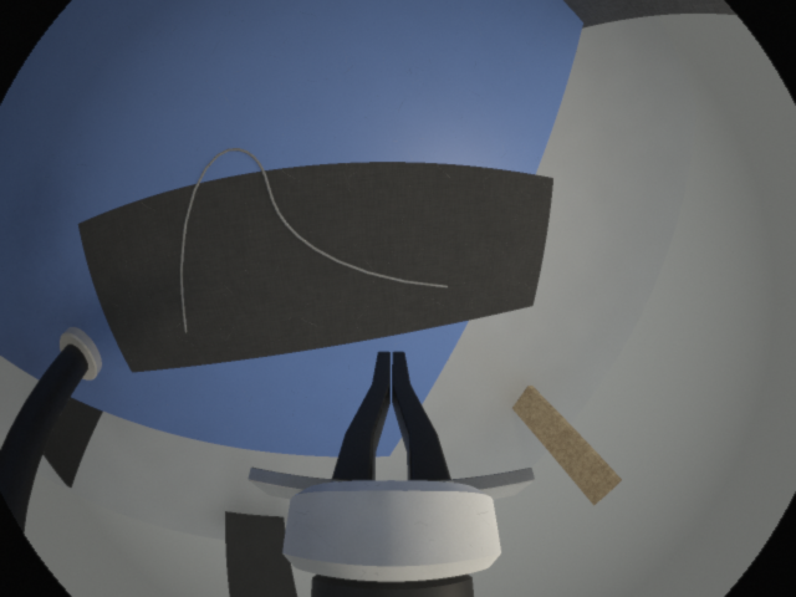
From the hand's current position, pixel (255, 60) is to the left.
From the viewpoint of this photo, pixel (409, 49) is nine inches away.
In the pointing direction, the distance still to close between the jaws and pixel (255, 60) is eight inches.
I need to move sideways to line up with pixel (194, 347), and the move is eleven inches left.
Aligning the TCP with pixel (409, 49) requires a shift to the right.
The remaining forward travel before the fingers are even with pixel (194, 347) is four inches.
